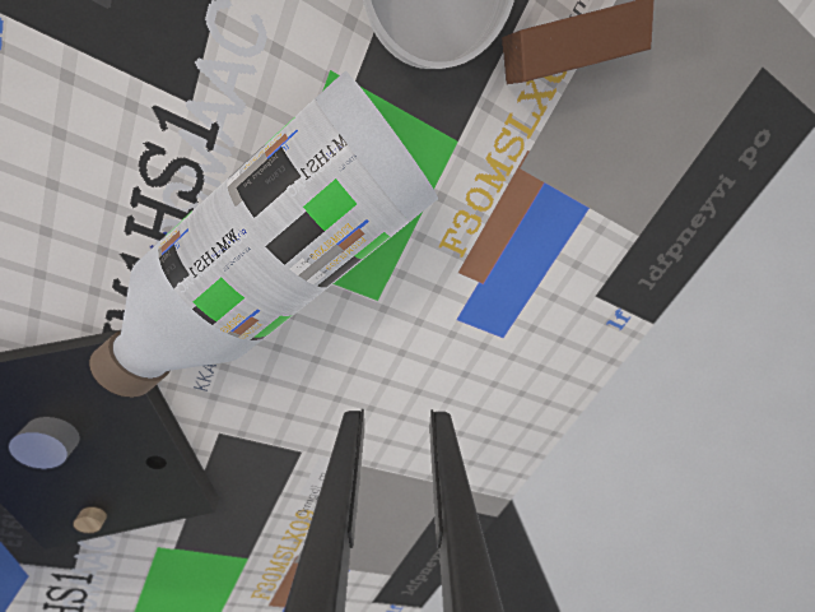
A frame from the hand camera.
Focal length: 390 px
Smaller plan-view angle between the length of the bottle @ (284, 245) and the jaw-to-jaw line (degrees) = 39
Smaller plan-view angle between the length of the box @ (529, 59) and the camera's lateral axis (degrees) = 13
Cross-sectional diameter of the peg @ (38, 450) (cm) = 2.6
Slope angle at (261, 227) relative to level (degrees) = 20
